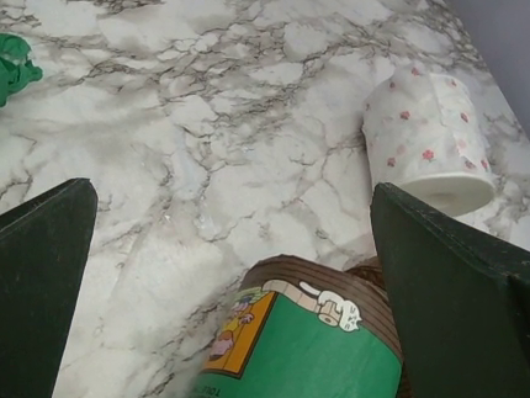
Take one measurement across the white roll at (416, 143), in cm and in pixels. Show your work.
Actual size ≈ 10.5 cm
Opposite edges: (368, 153), (479, 131)
Apparent size = √((479 − 368)² + (153 − 131)²) = 113 px
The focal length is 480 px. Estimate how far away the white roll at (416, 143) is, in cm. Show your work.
Depth = focal length × actual size ÷ apparent size = 480 × 10.5 ÷ 113 = 44.6 cm
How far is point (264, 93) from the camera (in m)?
0.478
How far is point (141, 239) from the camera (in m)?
0.346
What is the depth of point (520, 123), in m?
0.760
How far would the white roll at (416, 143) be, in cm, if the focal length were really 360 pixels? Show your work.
Depth = focal length × actual size ÷ apparent size = 360 × 10.5 ÷ 113 = 33.5 cm
